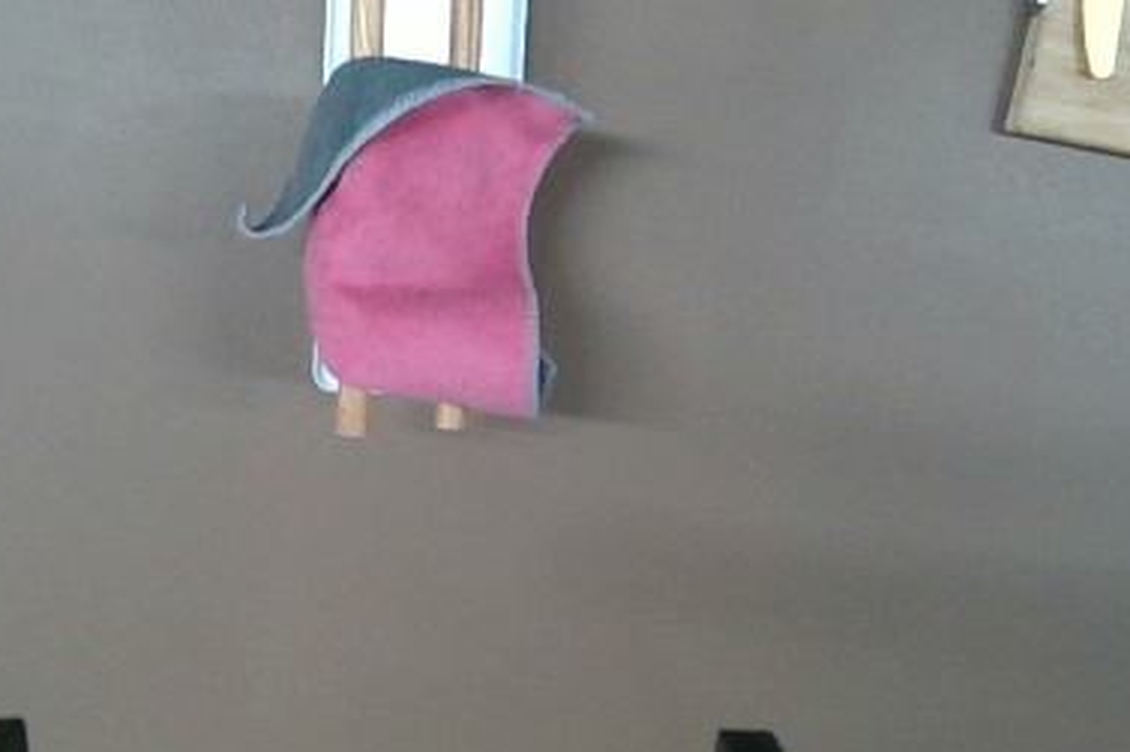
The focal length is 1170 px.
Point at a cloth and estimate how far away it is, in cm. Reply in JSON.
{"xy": [421, 163], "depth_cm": 51.0}
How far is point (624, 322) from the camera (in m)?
0.636
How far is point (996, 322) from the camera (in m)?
0.625
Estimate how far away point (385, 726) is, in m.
0.669
